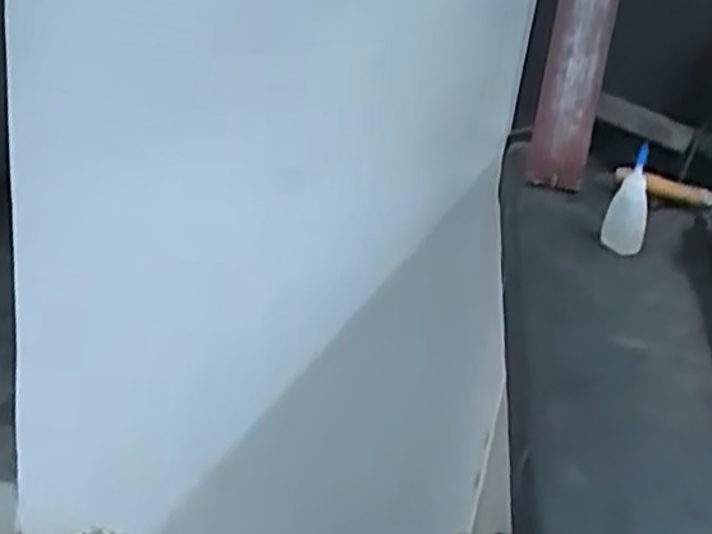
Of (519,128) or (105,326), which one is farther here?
(105,326)

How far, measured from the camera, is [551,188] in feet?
2.817

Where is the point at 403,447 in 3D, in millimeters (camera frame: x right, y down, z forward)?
(64, 247, 1273)

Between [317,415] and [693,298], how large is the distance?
0.677m

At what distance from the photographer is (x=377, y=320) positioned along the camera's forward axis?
45.03 inches

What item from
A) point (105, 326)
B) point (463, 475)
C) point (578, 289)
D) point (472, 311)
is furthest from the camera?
point (105, 326)

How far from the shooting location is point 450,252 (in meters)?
1.050

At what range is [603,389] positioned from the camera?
0.561m

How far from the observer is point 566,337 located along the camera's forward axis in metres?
0.618

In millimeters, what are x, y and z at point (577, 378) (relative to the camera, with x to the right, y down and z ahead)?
(135, 68, 572)

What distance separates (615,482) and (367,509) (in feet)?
2.951

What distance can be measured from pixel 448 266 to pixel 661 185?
0.931 ft

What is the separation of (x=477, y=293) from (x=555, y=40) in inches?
13.69

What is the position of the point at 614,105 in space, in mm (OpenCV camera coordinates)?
(238, -149, 868)

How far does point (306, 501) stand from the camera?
1341 millimetres

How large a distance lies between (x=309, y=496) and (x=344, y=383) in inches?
8.34

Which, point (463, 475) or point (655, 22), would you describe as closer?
point (655, 22)

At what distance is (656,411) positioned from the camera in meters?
0.526

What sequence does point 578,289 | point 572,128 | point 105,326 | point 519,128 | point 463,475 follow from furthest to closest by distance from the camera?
point 105,326 > point 463,475 > point 519,128 > point 572,128 > point 578,289

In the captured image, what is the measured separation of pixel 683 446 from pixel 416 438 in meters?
0.781

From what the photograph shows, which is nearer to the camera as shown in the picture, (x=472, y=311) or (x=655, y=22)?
(x=655, y=22)

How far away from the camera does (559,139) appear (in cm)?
84.9

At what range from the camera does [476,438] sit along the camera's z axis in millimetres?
1230
